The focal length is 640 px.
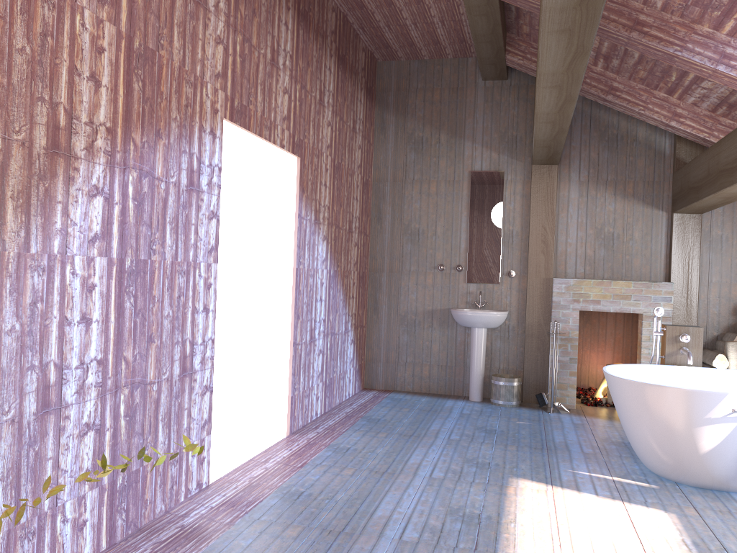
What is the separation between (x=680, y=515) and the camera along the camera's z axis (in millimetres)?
3515

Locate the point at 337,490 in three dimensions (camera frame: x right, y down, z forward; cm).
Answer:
(-18, 124, 370)

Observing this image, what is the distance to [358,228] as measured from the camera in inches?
260

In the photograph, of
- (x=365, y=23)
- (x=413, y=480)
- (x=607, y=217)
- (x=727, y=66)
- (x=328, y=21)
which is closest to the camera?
(x=413, y=480)

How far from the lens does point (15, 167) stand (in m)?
2.27

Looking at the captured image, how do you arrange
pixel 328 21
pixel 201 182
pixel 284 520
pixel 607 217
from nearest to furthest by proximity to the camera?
pixel 284 520 → pixel 201 182 → pixel 328 21 → pixel 607 217

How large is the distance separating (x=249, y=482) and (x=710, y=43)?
4101 mm

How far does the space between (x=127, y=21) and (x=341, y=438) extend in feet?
10.6

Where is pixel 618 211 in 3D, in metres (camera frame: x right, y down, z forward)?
(2.54, -0.66, 6.48)

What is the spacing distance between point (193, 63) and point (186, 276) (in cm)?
114

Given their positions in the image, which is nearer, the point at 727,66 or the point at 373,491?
the point at 373,491

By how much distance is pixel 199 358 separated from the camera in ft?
11.7

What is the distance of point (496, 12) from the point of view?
506 centimetres

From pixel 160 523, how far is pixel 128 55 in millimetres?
2223

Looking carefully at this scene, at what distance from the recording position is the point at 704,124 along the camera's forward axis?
5649 millimetres

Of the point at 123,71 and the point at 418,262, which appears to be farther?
the point at 418,262

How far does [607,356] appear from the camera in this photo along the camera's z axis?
25.0ft

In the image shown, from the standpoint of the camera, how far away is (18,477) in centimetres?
234

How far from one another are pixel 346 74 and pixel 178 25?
295 centimetres

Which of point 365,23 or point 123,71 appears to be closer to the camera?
point 123,71

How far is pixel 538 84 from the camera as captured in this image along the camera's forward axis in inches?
154

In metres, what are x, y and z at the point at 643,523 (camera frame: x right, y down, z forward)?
(1.45, 1.31, 3.38)

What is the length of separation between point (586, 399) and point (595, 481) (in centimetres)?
283
